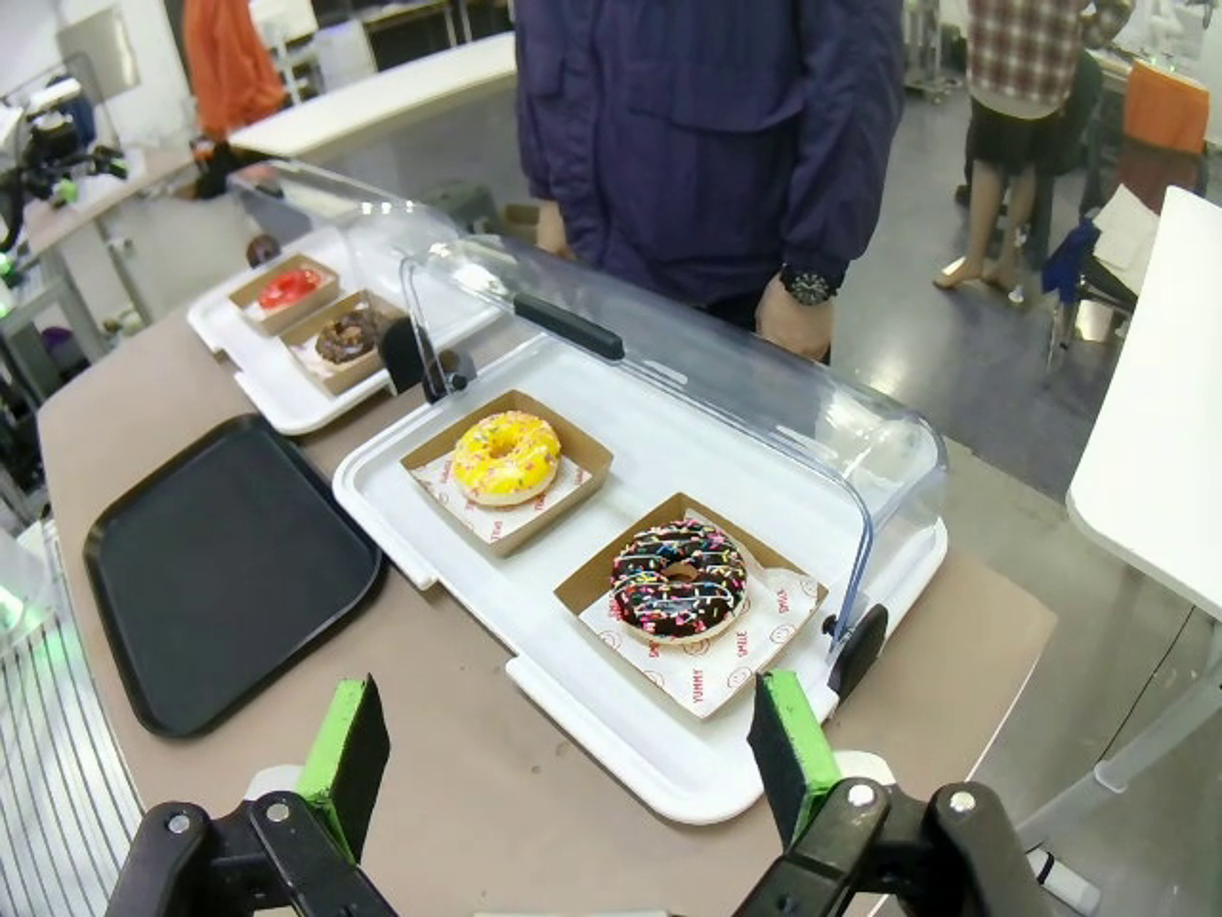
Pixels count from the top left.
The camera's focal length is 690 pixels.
<question>Does the black tray located at <226, 562> need moving right or left to be centred horizontally in the frame?</question>
<answer>right</answer>
<question>Is the sprinkled chocolate donut located at <680, 574> narrow enough to fit between the fingers when they open to 4 cm?</question>
<answer>no</answer>
<question>In the photo, does the black tray located at <226, 562> lie right or left of the sprinkled chocolate donut located at <680, 574>?</question>
<answer>left</answer>
<question>Is the black tray located at <226, 562> sitting left or right of the yellow donut located at <506, 459> in the photo?</question>
<answer>left</answer>
<question>In the picture, would the black tray located at <226, 562> be moved right or left to get to the square brown cardboard holder located at <583, 449>?</question>
<answer>right</answer>
<question>Based on the image, is the yellow donut located at <506, 459> more than 20 cm across?</question>
<answer>no</answer>
